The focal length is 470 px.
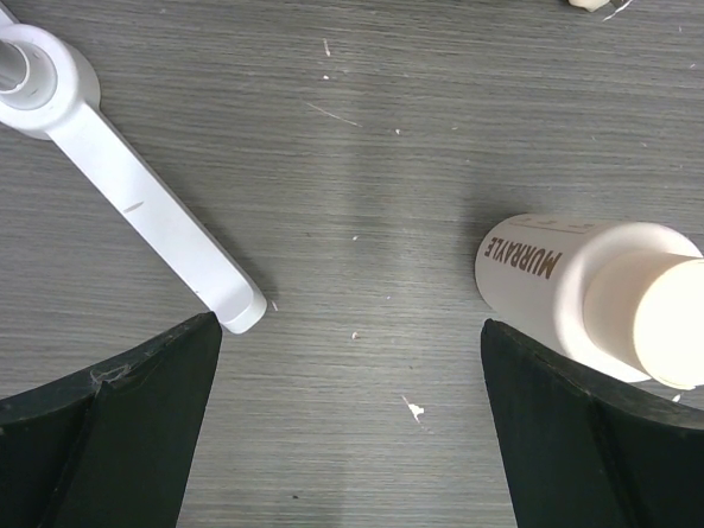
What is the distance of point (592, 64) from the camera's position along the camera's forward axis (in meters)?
0.29

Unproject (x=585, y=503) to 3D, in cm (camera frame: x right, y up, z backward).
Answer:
(4.2, -4.3, -8.2)

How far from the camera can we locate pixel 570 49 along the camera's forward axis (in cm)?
29.3

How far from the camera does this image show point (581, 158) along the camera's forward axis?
0.30m

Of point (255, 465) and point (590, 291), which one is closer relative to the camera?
point (590, 291)

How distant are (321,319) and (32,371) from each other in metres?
0.20

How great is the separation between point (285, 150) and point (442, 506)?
272 millimetres

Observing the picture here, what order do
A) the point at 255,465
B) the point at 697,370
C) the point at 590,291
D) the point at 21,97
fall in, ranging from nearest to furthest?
the point at 697,370 → the point at 590,291 → the point at 21,97 → the point at 255,465

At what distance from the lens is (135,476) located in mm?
93

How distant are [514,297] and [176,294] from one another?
21.0 cm

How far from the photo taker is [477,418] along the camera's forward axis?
0.32 meters

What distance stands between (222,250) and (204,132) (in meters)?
0.08

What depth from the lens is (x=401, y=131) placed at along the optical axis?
29.6 centimetres

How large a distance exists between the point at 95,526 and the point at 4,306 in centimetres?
28.9

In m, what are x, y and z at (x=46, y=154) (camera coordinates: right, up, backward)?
(-0.191, 0.068, -0.291)

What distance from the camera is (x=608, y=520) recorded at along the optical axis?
0.07 metres

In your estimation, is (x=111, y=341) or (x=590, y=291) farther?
(x=111, y=341)

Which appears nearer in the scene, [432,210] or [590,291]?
[590,291]

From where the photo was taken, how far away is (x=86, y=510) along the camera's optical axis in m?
0.07

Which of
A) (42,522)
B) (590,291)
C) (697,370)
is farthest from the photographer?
(590,291)

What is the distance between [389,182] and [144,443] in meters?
0.23

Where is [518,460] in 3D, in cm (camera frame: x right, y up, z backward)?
(4.2, -5.0, -11.5)

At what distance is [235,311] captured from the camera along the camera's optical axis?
279mm
